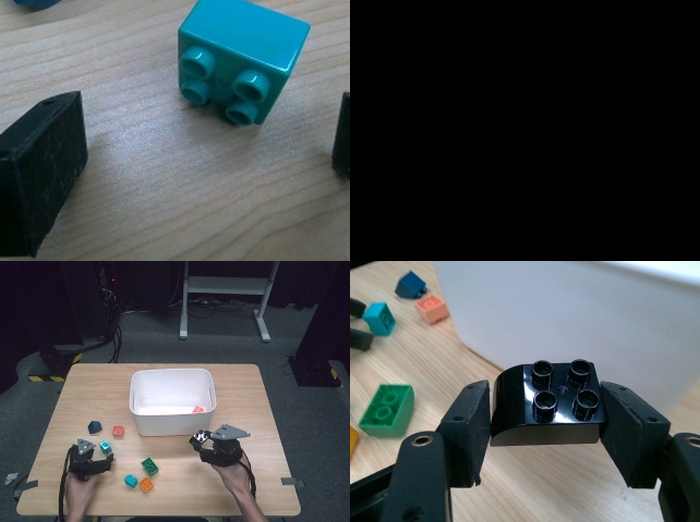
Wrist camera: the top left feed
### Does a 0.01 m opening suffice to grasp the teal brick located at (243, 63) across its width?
no

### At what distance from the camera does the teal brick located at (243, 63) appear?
0.085 m.

